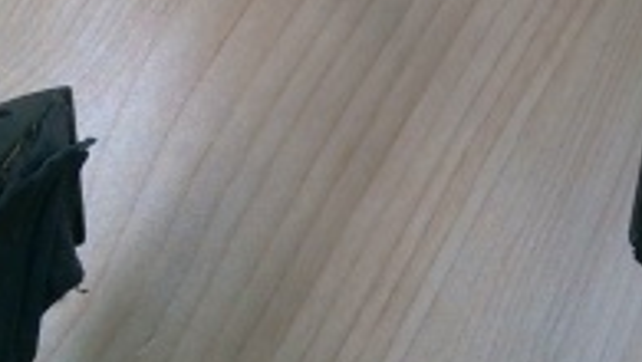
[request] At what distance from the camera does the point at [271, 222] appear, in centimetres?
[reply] Depth: 14.6 centimetres.
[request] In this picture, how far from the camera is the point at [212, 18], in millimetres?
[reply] That's 155 millimetres.
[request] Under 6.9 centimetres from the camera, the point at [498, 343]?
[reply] no
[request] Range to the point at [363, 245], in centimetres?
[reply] Somewhere near 14.9 centimetres.
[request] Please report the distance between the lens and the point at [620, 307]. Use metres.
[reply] 0.159 metres.
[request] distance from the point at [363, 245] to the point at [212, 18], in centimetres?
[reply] Around 5.9 centimetres, point to point.
